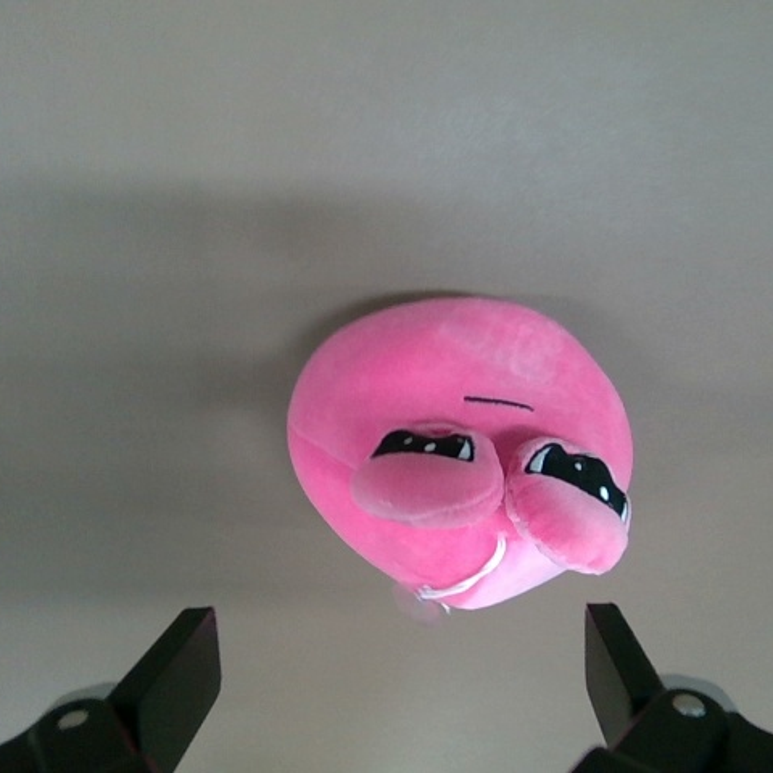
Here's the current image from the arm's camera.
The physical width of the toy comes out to 169 mm.
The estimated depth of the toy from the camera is 240 mm.
